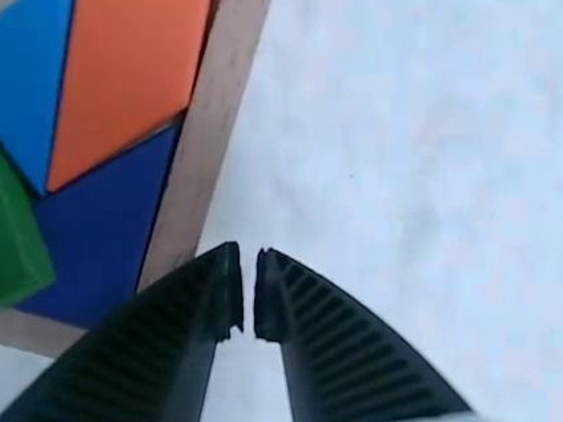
The point at 300,361 is how far from the camera?
9.7 cm.
Distance, the point at 300,361 to the dark blue triangle at 105,232?
5.3 cm.
For this image, determine the depth of the dark blue triangle at 105,232.
12.7 cm.
Guess how far the point at 133,236 is from the lens.
12.7 cm.
